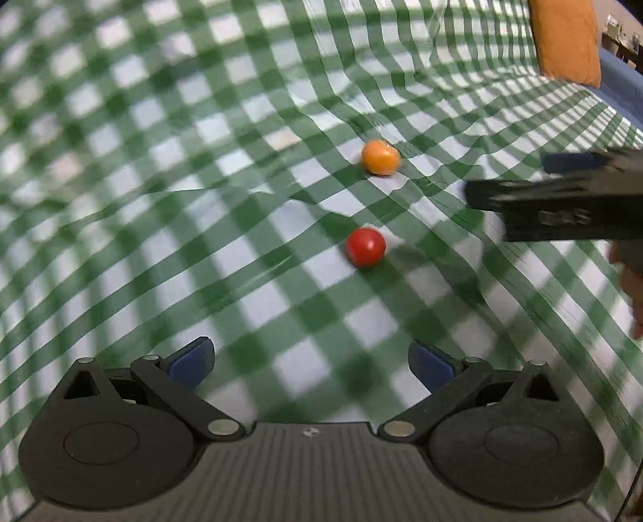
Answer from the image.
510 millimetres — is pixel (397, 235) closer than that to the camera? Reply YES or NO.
YES.
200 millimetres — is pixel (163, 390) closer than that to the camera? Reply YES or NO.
YES.
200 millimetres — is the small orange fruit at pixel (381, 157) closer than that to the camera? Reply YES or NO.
NO.
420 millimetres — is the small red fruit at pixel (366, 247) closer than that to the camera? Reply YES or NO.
YES.
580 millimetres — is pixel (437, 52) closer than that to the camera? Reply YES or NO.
YES.
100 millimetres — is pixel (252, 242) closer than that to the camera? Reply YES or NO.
NO.
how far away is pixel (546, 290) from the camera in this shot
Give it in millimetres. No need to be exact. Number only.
199
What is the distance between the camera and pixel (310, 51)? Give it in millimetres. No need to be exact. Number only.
303
